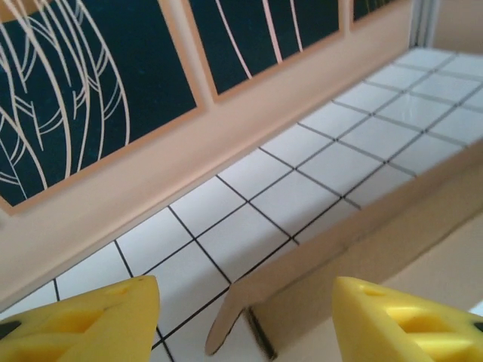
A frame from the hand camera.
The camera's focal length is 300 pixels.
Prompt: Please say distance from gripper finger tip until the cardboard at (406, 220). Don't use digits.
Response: Thirteen centimetres.

